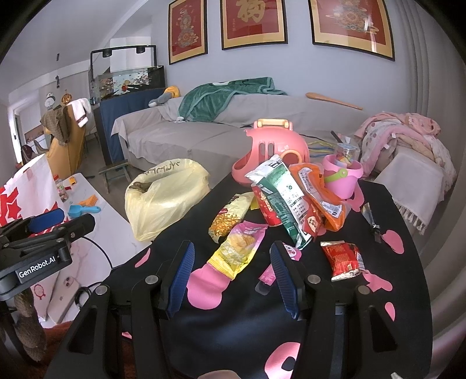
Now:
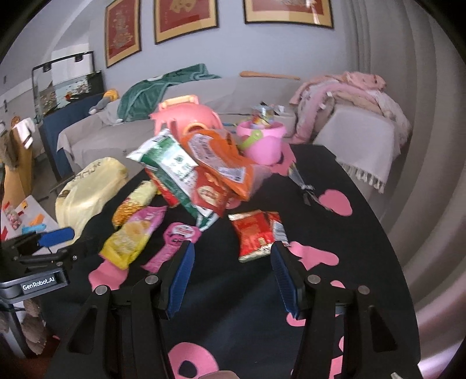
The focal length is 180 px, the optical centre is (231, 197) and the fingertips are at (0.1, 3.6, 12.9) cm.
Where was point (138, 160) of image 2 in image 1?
[257, 182]
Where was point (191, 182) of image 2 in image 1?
[297, 209]
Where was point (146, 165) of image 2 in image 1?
[263, 187]
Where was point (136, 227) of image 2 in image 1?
[238, 240]
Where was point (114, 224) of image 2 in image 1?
[211, 233]
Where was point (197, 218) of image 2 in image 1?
[296, 240]
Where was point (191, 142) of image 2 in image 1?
[301, 173]
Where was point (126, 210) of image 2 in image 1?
[226, 222]
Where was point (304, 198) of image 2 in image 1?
[375, 236]
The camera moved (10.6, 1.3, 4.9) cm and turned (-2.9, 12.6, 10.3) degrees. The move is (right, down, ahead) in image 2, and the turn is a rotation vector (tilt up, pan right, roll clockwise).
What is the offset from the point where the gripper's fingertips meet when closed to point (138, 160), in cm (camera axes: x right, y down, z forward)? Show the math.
Match in image 1: (257, 182)
Lens distortion: too large to triangulate
Depth by eye: about 22.9 cm
Right of the camera: about -13.4 cm
Down from the camera: about -5.3 cm
Offset = (right, down, depth) - fingertips = (-13.4, -5.3, 22.9) - (0.1, 3.6, 12.9) = (-13.5, -8.9, 10.0) cm
Would closing now pinch that exact spot? no
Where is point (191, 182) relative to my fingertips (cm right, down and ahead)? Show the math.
Match in image 1: (297, 209)
Lens distortion: too large to triangulate
Depth by eye: about 25.5 cm
Right of the camera: about -5.9 cm
Down from the camera: about -2.3 cm
Offset = (right, down, depth) - fingertips = (-5.9, -2.3, 25.5) - (0.1, 3.6, 12.9) = (-6.0, -5.9, 12.6) cm
Would closing now pinch that exact spot? no
